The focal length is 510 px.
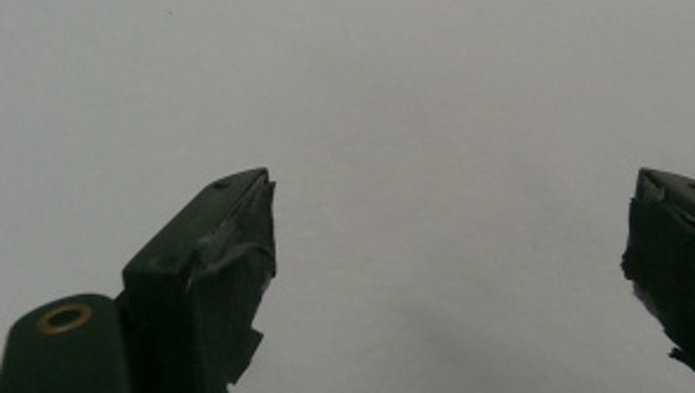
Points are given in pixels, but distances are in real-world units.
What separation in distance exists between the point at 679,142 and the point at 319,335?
0.150 meters

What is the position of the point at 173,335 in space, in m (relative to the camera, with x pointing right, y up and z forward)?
(-0.023, -0.018, 0.072)

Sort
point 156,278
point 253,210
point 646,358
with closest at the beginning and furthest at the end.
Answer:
point 156,278, point 253,210, point 646,358

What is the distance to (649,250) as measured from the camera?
85mm

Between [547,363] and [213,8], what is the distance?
0.178 meters

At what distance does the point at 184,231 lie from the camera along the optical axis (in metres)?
0.080

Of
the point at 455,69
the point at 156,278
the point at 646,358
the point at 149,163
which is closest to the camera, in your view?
the point at 156,278

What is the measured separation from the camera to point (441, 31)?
20.4 centimetres

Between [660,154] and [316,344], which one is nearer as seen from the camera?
[316,344]

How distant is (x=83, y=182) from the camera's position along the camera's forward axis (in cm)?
17.1

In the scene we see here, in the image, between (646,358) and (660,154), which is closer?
(646,358)

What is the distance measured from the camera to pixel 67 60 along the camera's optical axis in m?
0.195

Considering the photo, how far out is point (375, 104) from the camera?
7.33 inches

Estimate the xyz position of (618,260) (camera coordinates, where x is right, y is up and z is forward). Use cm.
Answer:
(8.8, -2.1, 15.8)

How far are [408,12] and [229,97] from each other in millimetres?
82

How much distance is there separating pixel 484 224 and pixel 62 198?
5.19 inches

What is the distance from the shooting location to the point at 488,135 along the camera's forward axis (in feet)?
0.592

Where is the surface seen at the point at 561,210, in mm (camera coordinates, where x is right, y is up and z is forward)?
(72, -5, 166)

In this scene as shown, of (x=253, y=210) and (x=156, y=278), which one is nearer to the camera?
(x=156, y=278)

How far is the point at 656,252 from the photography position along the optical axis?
3.26 inches

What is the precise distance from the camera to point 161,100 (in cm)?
18.6

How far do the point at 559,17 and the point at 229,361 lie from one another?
197 millimetres
